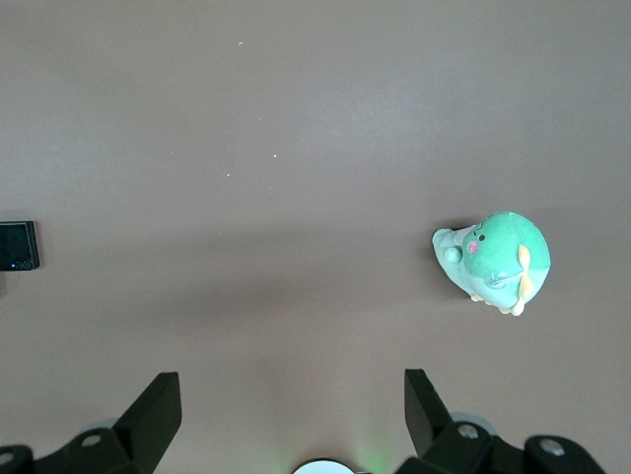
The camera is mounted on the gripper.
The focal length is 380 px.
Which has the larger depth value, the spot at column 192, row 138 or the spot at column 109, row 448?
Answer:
spot at column 192, row 138
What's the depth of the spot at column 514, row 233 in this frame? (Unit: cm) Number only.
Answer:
46.1
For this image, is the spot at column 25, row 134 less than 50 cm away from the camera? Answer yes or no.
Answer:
no
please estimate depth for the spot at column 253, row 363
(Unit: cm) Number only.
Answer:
68.1
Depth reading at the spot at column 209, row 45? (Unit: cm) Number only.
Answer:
58.4
